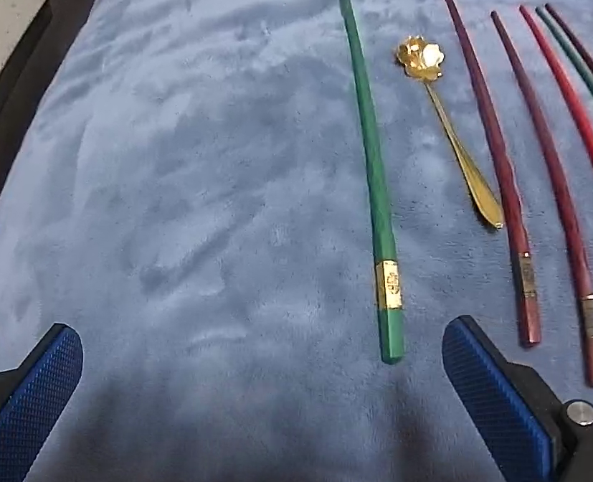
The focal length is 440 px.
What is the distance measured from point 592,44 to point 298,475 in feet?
1.076

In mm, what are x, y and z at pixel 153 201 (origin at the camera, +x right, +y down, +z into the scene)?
(-64, -17, 191)

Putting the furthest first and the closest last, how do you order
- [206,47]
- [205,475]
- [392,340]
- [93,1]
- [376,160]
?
[93,1]
[206,47]
[376,160]
[392,340]
[205,475]

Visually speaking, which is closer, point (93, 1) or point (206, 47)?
point (206, 47)

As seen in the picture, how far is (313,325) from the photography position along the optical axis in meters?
0.170

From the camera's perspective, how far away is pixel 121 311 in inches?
6.73

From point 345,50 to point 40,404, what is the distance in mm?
229

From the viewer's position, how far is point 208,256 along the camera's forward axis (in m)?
0.182

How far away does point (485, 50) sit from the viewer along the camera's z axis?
0.240 metres

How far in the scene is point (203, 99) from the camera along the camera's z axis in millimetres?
214

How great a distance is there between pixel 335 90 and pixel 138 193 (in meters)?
0.113

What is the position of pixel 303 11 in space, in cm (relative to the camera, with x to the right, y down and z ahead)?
(0.7, -14.6, 25.6)

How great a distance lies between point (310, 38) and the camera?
0.793 ft

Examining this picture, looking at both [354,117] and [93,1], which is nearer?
[354,117]

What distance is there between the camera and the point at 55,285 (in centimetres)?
17.3

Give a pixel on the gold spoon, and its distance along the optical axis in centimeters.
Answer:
(468, 170), 19.9 centimeters

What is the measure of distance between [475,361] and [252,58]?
198mm

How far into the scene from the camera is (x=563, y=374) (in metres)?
0.156
